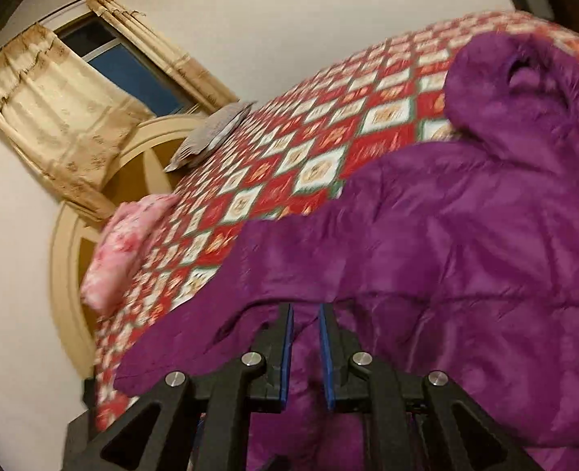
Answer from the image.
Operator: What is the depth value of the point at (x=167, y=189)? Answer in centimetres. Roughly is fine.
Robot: Depth: 137 centimetres.
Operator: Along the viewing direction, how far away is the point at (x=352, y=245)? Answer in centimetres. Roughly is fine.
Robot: About 16 centimetres from the camera.
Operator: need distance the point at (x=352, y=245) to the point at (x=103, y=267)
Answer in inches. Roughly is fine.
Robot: I get 35 inches.
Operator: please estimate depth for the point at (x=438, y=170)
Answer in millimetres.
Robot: About 150 millimetres from the camera.
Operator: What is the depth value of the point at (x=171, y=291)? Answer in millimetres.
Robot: The depth is 411 millimetres.
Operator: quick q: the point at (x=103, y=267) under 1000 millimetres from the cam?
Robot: Yes.
